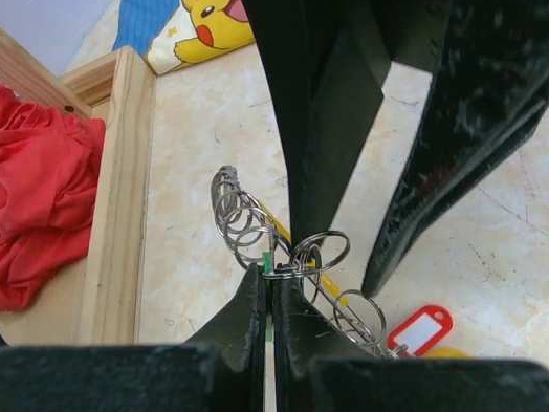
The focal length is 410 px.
What's the depth of the spot at pixel (367, 236) in this frame?
1. 31 centimetres 2. 18 centimetres
1
From this vantage point, how far off is the spot at pixel (283, 114)?
1. 6 centimetres 2. 12 centimetres
2
How far does the spot at pixel (46, 125) sit from the spot at pixel (367, 236)?
1. 22 centimetres 2. 13 centimetres 3. 35 centimetres 4. 8 centimetres
3
Judging from the image, how far is the spot at pixel (182, 216) from the spot at pixel (85, 28)?
1. 43 centimetres 2. 25 centimetres 3. 15 centimetres 4. 71 centimetres
1
I wonder if the spot at pixel (467, 2) is further away from the camera than the spot at pixel (85, 28).
1. Yes 2. No
2
How far from the camera would you say the spot at pixel (161, 69) is?
1. 82 centimetres 2. 49 centimetres 3. 138 centimetres
2
Tell me how far into the scene the spot at pixel (182, 216) sits, measured from the camera.
1. 24 centimetres 2. 39 centimetres
2
If I'm looking through this camera, how far away is the spot at pixel (46, 125)?
1. 20 centimetres 2. 43 centimetres
2
